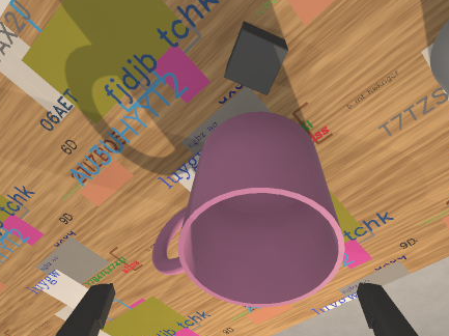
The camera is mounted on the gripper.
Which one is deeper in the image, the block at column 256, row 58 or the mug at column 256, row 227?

the mug

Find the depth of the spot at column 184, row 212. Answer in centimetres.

25.3cm

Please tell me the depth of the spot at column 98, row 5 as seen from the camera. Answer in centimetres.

21.0cm

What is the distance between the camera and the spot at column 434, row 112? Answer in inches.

8.9in

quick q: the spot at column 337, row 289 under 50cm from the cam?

yes

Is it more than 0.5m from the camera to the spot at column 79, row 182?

no

